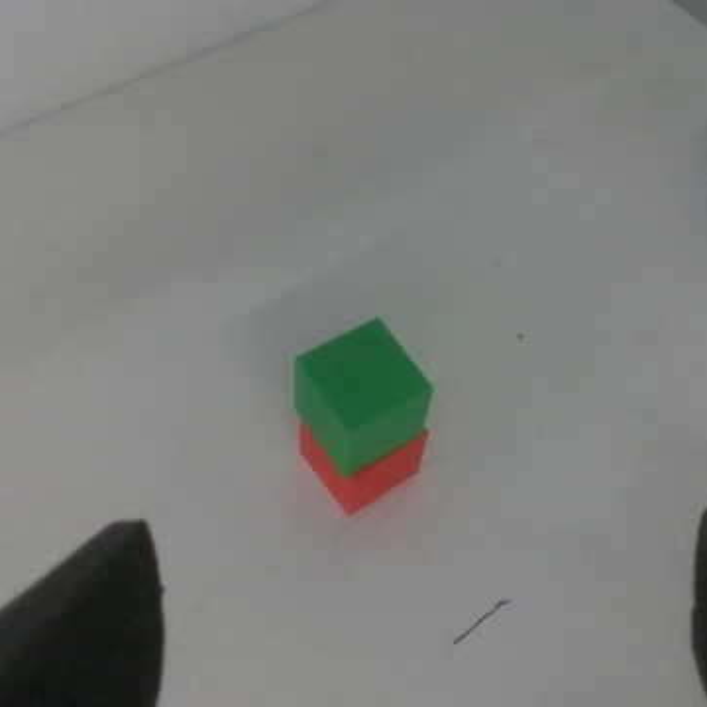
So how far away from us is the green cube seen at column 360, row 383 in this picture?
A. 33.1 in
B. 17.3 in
B

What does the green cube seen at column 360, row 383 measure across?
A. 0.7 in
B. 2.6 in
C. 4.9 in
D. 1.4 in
B

